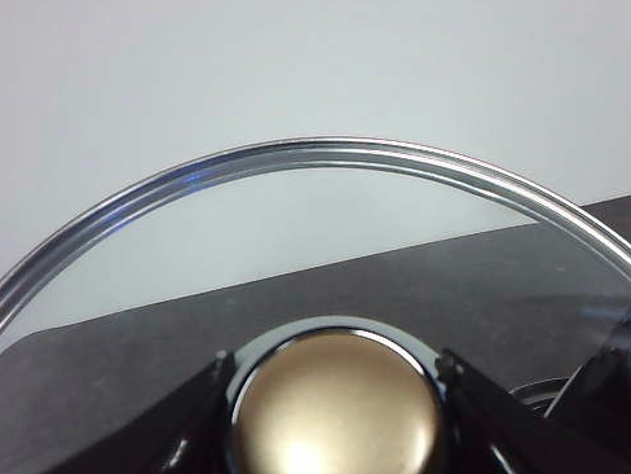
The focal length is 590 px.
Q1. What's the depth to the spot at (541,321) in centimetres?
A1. 72.6

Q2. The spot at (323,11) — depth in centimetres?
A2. 73.5

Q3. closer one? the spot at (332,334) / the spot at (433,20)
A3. spot at (332,334)

